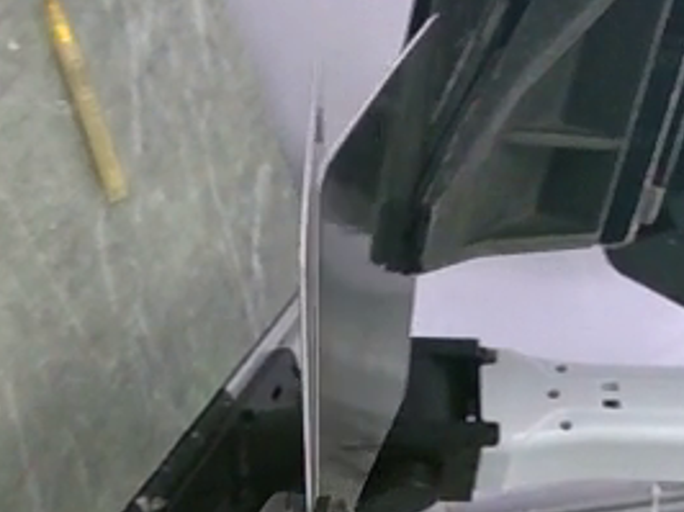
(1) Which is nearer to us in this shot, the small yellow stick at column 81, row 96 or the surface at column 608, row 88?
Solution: the surface at column 608, row 88
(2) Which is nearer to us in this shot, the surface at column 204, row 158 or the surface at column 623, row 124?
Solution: the surface at column 623, row 124
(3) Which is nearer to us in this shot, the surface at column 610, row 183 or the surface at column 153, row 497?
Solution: the surface at column 610, row 183
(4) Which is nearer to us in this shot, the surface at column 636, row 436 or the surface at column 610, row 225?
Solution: the surface at column 610, row 225
